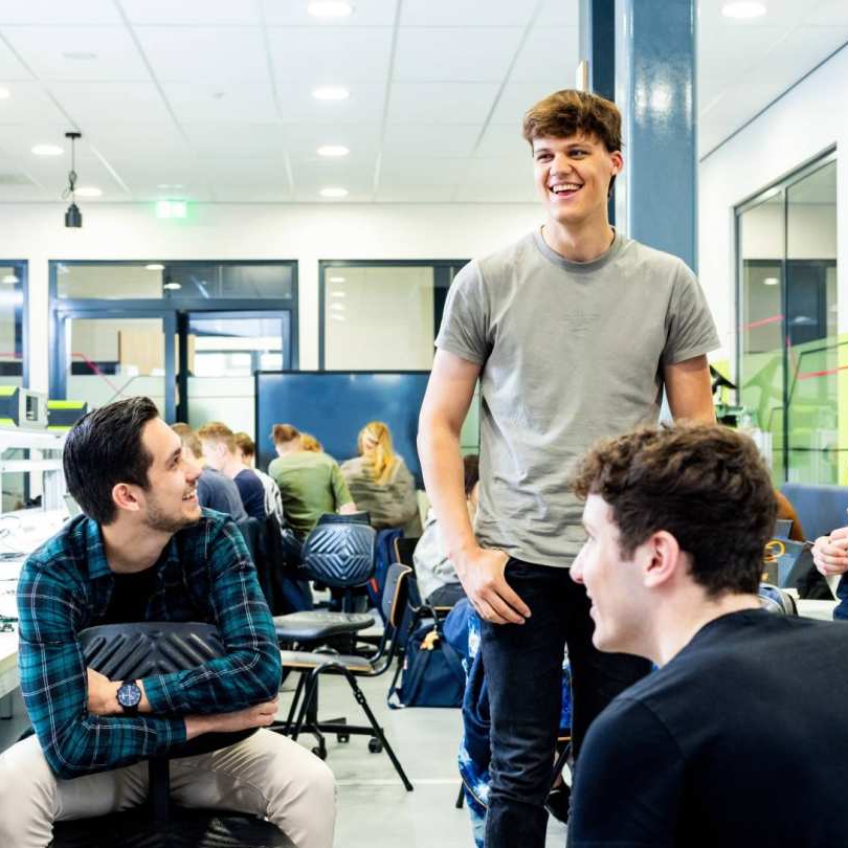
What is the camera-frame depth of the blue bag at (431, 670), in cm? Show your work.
Opposite edges: (427, 623), (427, 709)
Actual size parallel to the image plane ≈ 32.1 cm
Size in the image = 709 − 623 = 86 px
Focal length ≈ 1340 px
Distance from the camera = focal length × actual size / size in the image = 1340 × 32.1 / 86 = 500.2 cm
